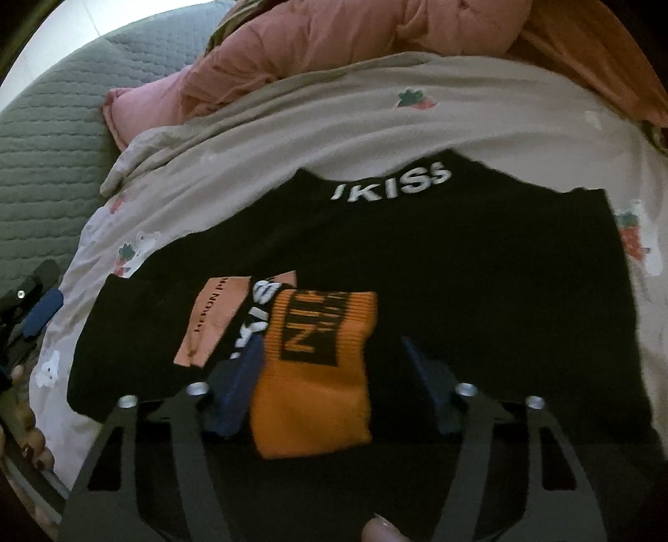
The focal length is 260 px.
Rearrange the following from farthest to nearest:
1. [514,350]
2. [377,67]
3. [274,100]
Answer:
[274,100], [377,67], [514,350]

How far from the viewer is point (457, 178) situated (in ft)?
0.547

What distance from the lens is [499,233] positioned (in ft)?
0.441

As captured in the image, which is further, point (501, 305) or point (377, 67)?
point (377, 67)

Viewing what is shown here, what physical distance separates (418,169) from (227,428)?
0.194 metres

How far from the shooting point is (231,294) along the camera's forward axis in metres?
0.163

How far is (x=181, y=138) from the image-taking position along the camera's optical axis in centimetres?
39.8

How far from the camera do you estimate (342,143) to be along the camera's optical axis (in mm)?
230

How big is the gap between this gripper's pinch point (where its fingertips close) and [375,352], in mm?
22

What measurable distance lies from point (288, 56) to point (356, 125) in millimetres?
220

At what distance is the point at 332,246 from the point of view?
0.165m

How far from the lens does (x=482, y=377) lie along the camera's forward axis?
9.8 centimetres

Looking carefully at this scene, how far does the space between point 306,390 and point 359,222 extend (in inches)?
4.48

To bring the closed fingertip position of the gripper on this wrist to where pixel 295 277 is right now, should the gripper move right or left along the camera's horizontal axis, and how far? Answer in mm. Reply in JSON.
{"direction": "left", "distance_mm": 24}

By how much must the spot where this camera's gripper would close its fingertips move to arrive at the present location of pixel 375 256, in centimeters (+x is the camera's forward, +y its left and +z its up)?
(2.2, -2.5, 4.7)

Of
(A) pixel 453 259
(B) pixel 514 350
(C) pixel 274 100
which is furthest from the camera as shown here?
(C) pixel 274 100

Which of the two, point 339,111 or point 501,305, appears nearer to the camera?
point 501,305

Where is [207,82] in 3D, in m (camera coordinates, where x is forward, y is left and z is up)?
(0.321, 0.222, 0.342)

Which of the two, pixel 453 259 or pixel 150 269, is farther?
pixel 150 269

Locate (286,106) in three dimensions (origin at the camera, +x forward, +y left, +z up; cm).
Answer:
(33.2, 7.0, 26.1)

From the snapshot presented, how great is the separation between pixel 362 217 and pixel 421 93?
23.5cm

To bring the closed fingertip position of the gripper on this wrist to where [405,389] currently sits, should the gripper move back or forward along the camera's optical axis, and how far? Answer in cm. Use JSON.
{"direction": "back", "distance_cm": 2.6}

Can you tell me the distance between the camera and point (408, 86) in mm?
271

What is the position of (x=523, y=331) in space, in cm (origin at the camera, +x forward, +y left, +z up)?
(10.1, -9.7, -2.9)

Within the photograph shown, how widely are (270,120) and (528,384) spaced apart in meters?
0.402

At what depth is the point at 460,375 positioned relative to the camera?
0.102 meters

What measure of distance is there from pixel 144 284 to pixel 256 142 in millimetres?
227
